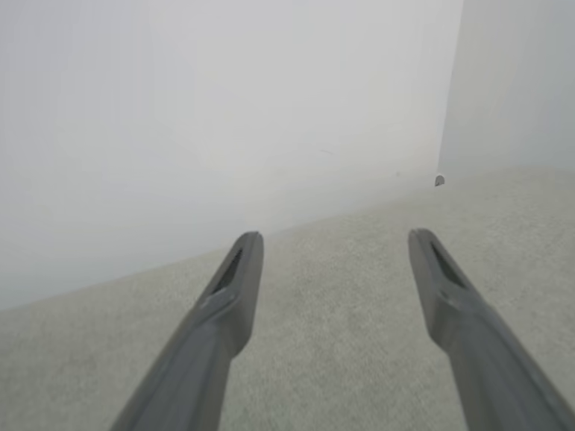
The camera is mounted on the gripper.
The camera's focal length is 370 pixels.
Query: Is the spot at pixel (10, 183) nearer the camera than the spot at pixel (361, 139), or is it the reverse?
Result: the spot at pixel (10, 183)
Query: Roughly how far is the white wall at (86, 76) from the spot at pixel (10, 183) in the actual scene?
Result: 0.125 metres
Query: Depth of the white wall at (86, 76) from the viewer?
Result: 0.369 metres
